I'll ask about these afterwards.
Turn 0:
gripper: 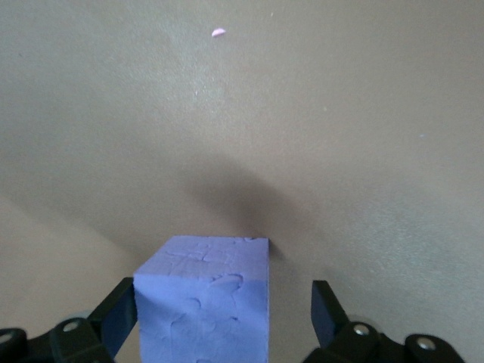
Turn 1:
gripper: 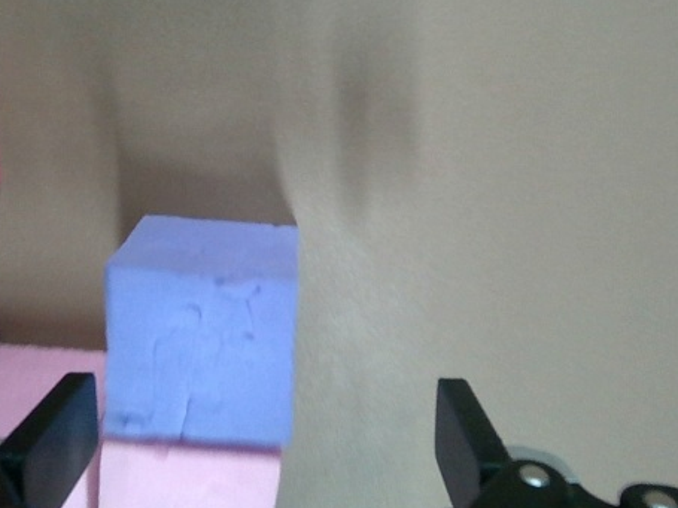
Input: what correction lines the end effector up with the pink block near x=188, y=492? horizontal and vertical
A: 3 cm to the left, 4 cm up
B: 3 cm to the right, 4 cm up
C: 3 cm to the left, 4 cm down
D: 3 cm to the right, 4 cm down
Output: C
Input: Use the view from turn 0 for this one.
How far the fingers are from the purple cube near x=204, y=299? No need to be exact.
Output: 3 cm
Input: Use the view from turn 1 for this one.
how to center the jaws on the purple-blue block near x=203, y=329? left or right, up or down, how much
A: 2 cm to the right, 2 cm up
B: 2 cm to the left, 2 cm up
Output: B
